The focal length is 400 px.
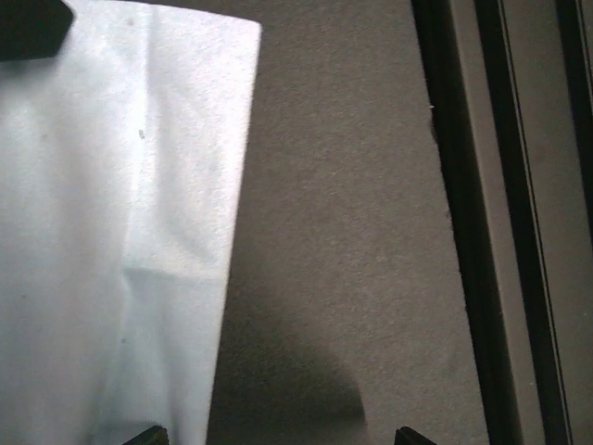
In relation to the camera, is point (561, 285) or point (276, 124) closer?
point (276, 124)

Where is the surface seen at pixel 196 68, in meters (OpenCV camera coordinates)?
(-0.027, -0.041, 0.106)

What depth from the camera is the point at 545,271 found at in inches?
5.31

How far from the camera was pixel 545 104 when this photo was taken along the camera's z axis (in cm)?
13.3

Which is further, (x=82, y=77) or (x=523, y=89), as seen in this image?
(x=523, y=89)

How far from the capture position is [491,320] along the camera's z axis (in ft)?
0.431

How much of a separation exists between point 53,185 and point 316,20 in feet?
0.277

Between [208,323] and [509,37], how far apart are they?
127 millimetres

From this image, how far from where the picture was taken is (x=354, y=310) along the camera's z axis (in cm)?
12.0

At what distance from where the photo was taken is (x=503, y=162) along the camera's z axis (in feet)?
0.429

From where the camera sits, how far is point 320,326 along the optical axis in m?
0.118

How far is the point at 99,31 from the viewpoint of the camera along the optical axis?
0.332ft

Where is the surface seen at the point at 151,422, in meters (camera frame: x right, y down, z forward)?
(-0.039, 0.054, 0.106)

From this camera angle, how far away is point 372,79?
4.71 inches

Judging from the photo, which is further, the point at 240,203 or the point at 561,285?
the point at 561,285

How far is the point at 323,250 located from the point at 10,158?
0.280 ft

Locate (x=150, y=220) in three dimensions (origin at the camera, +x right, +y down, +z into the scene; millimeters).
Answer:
(-38, -1, 104)

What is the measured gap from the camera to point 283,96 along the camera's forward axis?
114 millimetres

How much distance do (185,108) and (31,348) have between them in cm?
7.3

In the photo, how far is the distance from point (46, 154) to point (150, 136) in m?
0.026

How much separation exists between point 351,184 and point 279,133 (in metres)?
0.026
